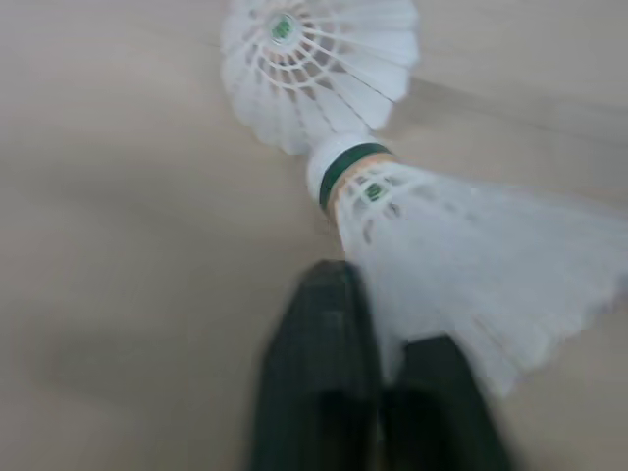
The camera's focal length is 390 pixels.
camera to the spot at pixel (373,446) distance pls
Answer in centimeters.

The camera is 6.4 centimetres from the spot at pixel (373,446).

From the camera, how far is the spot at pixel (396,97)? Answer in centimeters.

14.7 centimetres, roughly.

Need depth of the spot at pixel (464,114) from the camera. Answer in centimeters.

16.9 centimetres, roughly.

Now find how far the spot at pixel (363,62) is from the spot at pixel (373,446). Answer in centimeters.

13.1 centimetres or so.

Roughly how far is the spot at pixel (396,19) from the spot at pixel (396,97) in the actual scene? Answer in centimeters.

I'd say 2.8 centimetres.

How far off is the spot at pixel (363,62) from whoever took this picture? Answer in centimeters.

Looks like 14.6 centimetres.

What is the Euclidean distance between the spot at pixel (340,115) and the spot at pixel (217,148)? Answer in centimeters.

Around 4.8 centimetres, point to point.

